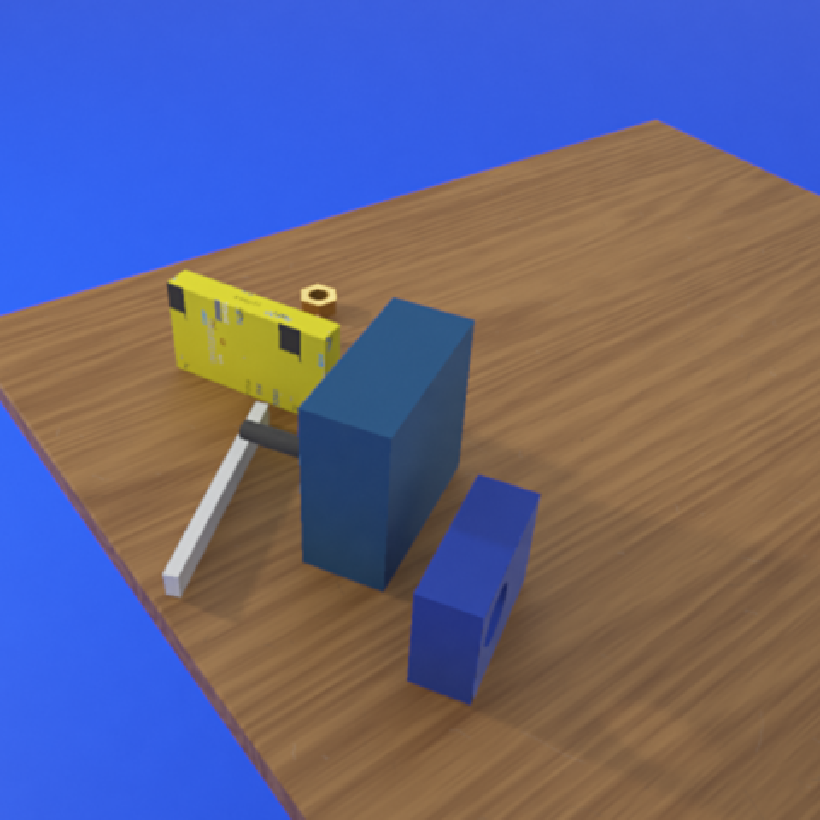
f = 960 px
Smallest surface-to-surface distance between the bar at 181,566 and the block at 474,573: 0.166 metres
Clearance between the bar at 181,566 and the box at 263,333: 0.021 metres
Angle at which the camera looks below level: 39 deg
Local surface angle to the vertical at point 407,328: 90 deg
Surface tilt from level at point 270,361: 90 deg
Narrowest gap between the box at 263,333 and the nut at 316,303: 0.104 metres
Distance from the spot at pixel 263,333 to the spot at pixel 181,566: 0.210 metres
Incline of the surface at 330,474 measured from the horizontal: 90 deg
